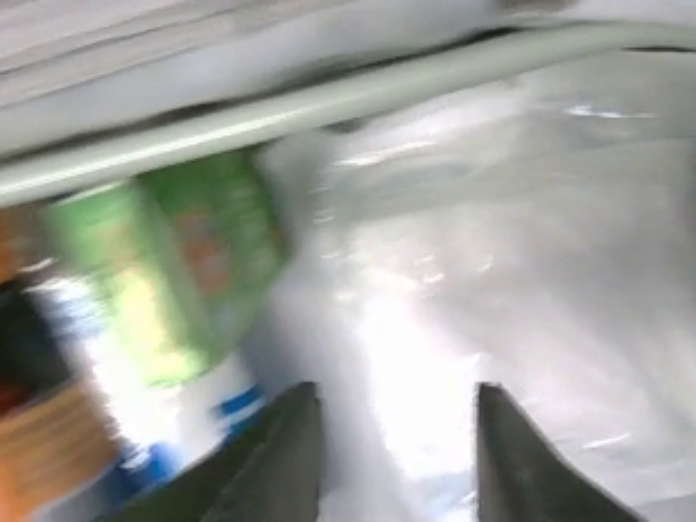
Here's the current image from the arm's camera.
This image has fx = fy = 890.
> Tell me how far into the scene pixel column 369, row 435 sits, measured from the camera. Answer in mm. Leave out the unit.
216
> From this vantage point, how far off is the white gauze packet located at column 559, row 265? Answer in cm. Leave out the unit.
19.4
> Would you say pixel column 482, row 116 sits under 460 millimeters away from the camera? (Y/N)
Y
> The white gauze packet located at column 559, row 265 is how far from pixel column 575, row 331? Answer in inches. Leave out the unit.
0.6
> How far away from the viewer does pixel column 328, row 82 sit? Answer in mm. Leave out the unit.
122
